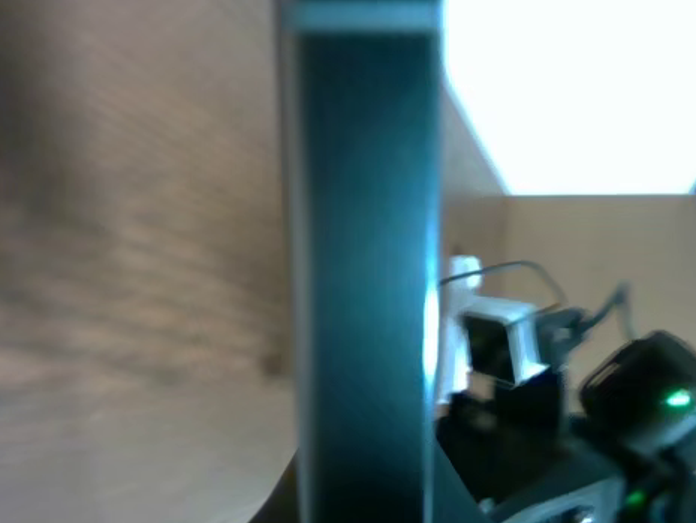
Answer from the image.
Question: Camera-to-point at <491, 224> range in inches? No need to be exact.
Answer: 38

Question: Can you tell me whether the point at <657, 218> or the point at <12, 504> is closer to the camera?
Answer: point at <12, 504>

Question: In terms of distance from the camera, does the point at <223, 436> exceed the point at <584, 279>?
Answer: No

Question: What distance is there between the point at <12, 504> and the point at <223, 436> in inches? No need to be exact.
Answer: 4

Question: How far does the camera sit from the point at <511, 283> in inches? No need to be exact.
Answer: 43

